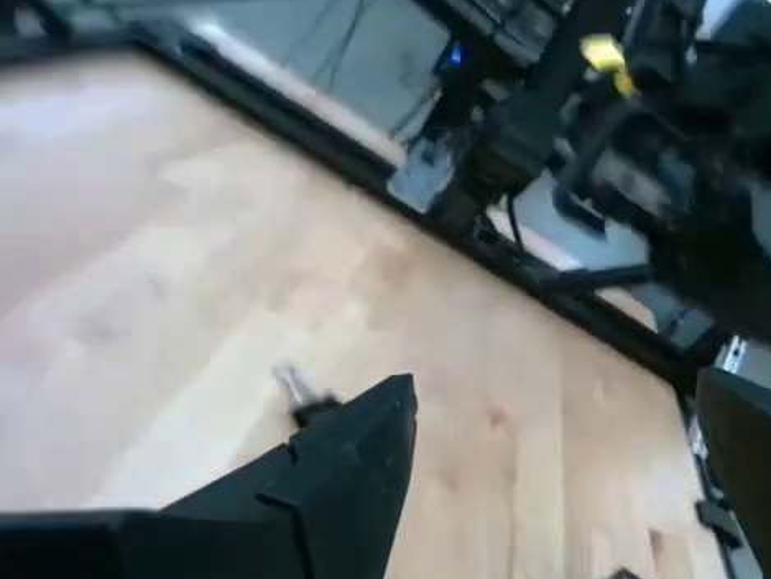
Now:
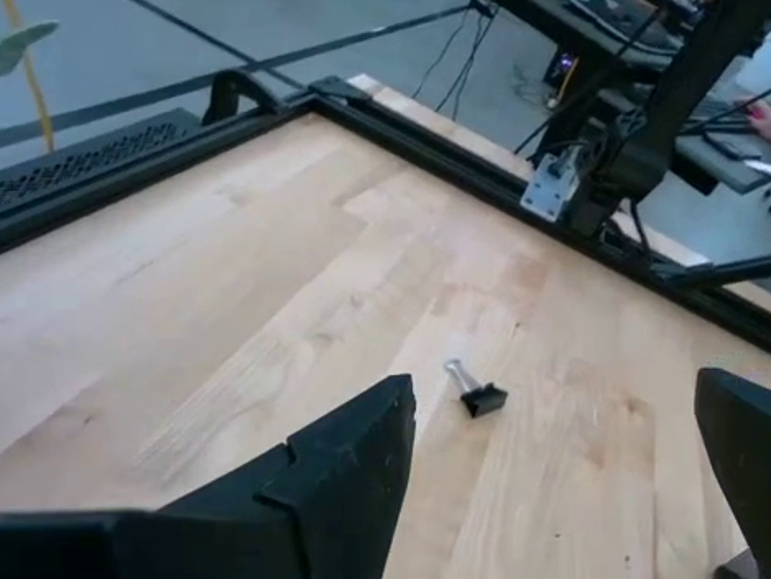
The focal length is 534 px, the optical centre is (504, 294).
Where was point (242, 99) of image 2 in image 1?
[21, 17]
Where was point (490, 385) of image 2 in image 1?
[330, 397]
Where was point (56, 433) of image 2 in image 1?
out of view
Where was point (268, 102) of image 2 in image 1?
[64, 30]
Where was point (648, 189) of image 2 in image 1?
[525, 184]
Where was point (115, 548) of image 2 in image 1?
on the gripper
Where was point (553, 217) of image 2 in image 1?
[423, 209]
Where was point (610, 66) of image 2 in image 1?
[496, 59]
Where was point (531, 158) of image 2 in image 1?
[406, 143]
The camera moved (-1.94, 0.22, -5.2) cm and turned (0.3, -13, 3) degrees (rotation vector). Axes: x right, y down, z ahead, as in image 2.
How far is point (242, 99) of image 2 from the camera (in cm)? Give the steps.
Match in image 1: (21, 17)
Lens distortion: small
Corrected for the turn = (21, 17) rotated by (-0.3, 13, -3) degrees = (196, 81)
Parallax in x = 196 - 242 = -46 px
Pixels from centre = 196 - 504 = -308 px
Depth = (focal length * move right - pixels from centre * move ahead) / parallax = (534 * (-1.94) - (-308) * (-5.2)) / (-46) = (-1035.96 - 1601.6) / (-46) = -2637.56 / (-46) = 57.3 cm
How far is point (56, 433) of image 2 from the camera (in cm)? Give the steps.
Match in image 1: out of view, so can't triangulate
Depth by eye ≈ 28.0 cm
